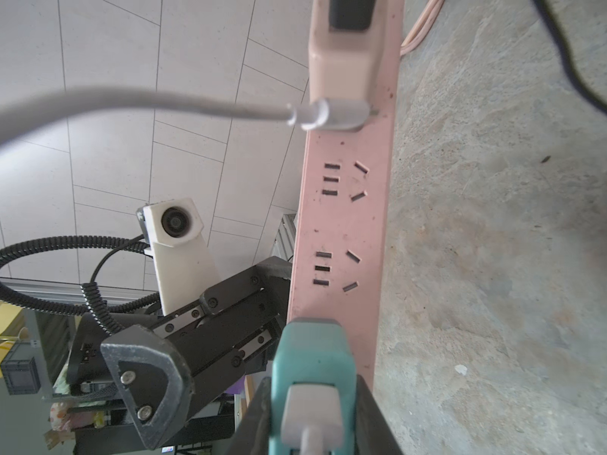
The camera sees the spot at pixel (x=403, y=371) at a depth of 0.231 meters.
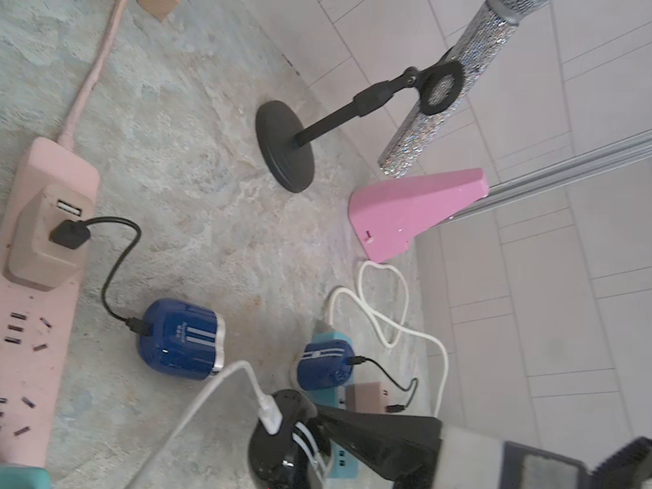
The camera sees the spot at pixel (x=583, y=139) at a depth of 0.920 meters.
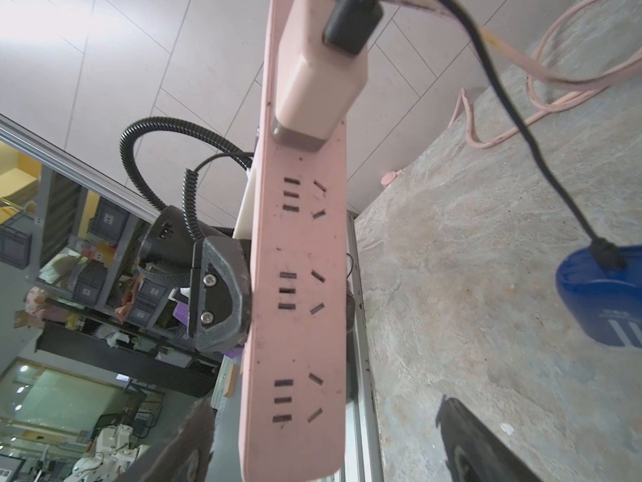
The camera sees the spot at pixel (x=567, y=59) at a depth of 0.327 meters.
